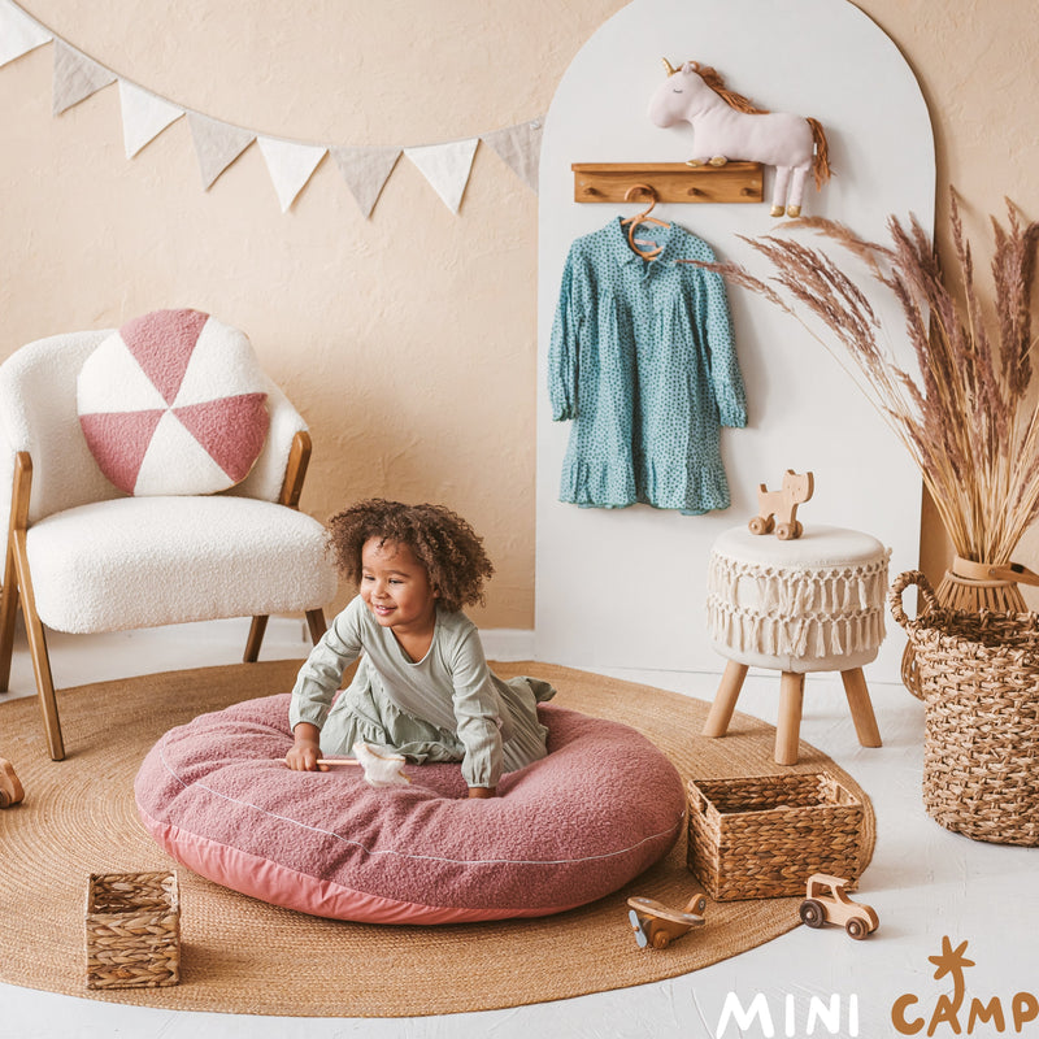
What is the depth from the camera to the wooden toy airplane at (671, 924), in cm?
188.0
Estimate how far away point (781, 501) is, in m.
2.654
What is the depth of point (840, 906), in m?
1.943
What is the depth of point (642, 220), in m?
3.043
